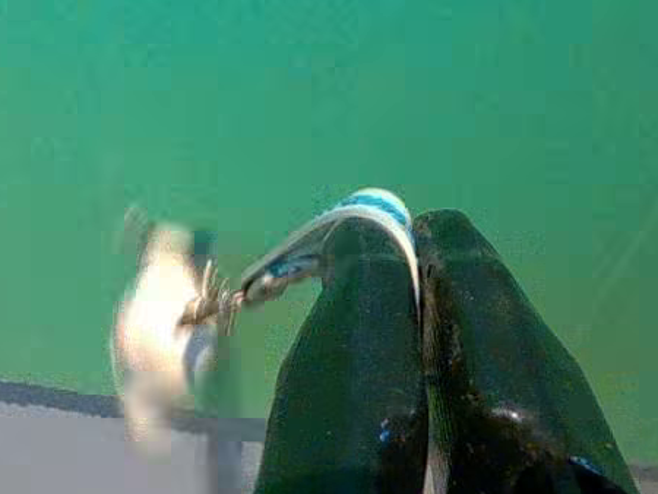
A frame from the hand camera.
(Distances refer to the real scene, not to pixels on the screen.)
The direct distance between point <502, 282> and point <651, 187> works out to 0.163 m.
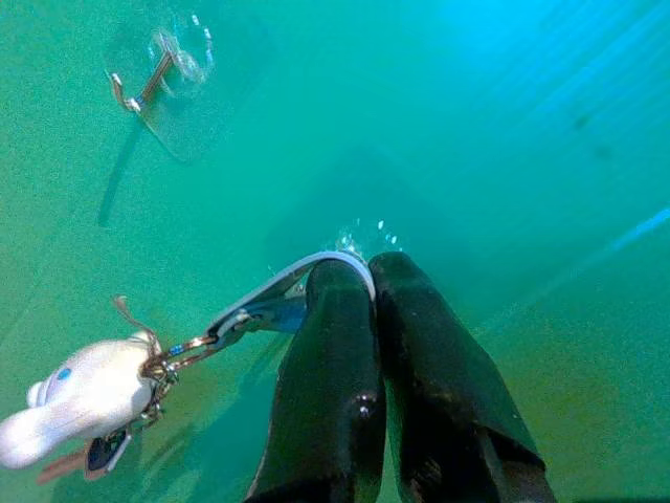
The direct distance between point <467, 199> and point <518, 271> works out to 0.023 m.
